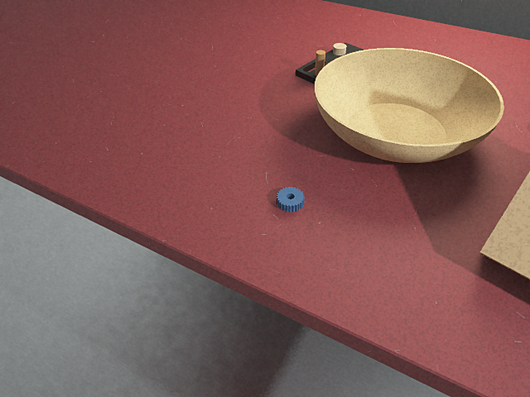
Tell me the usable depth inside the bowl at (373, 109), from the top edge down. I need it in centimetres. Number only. 6.9
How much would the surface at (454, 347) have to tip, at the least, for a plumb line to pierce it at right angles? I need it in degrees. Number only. 0
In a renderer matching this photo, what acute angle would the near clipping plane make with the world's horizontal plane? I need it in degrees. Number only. 45
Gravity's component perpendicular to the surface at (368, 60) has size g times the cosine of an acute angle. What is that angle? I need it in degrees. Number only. 70
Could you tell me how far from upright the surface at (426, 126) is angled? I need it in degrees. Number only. 90
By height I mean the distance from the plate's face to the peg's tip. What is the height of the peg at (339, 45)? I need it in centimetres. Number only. 1.3
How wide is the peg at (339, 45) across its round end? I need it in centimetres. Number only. 2.4
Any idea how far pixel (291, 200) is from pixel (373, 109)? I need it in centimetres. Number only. 25.9
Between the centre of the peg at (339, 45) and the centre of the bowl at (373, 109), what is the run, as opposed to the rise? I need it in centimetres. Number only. 24.3
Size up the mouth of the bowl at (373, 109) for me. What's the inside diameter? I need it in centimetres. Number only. 25.1
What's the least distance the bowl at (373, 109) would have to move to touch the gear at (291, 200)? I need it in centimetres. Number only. 9.3
